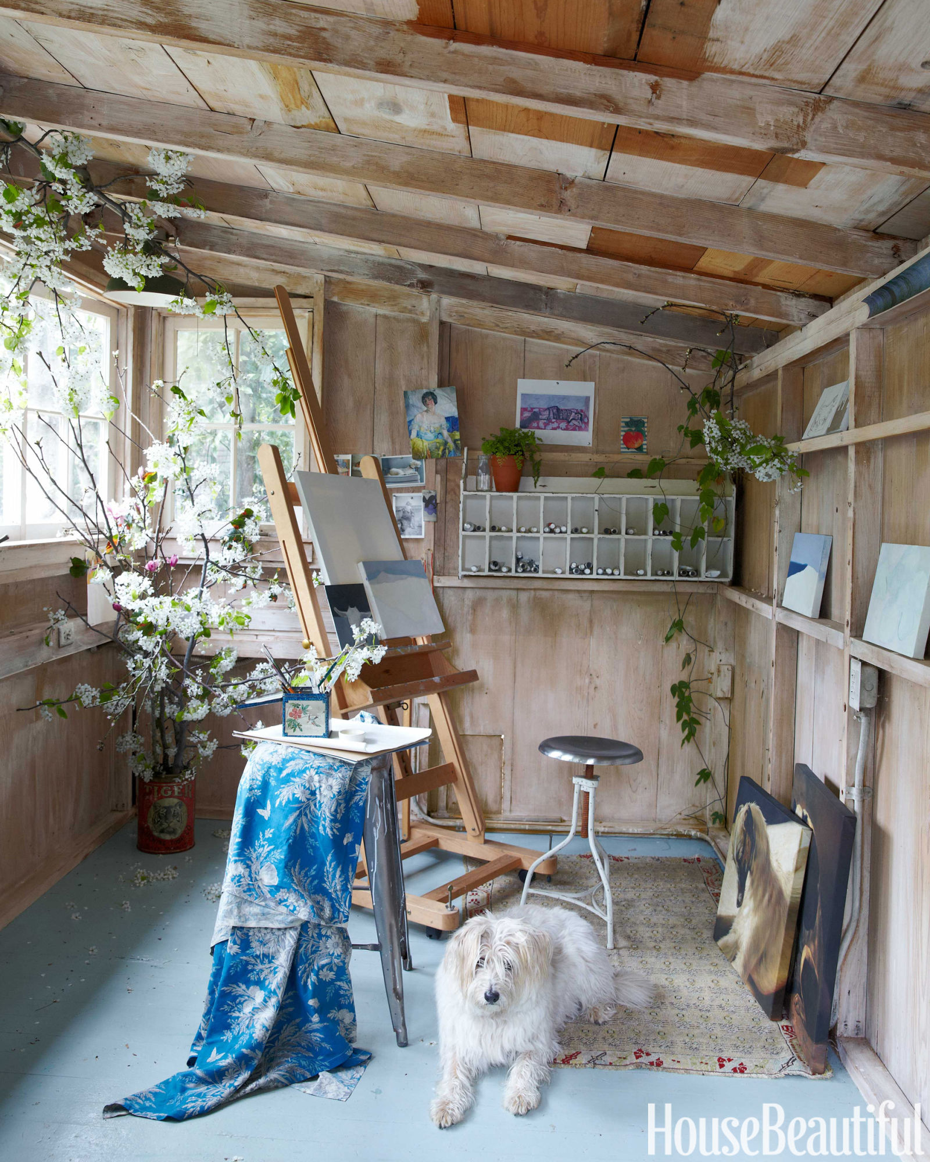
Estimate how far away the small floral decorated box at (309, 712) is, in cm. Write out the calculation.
Endpoints: (282, 714), (329, 714)
True size ≈ 13.1 cm
Size in the image = 329 - 282 = 47 px
Focal length ≈ 860 px
Depth = focal length · true size / size in the image = 860 · 13.1 / 47 = 239.7 cm
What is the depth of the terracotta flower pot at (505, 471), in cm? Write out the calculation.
Endpoints: (510, 454), (510, 492)
True size ≈ 16.8 cm
Size in the image = 492 - 454 = 38 px
Depth = focal length · true size / size in the image = 860 · 16.8 / 38 = 380.2 cm
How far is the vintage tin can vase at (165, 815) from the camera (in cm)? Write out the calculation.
Endpoints: (168, 777), (167, 853)
True size ≈ 32.4 cm
Size in the image = √((168 - 167)² + (853 - 777)²) = 76 px
Depth = focal length · true size / size in the image = 860 · 32.4 / 76 = 366.6 cm
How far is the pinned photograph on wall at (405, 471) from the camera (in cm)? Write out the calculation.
Endpoints: (382, 470), (424, 470)
True size ≈ 19.7 cm
Size in the image = 424 - 382 = 42 px
Depth = focal length · true size / size in the image = 860 · 19.7 / 42 = 403.4 cm
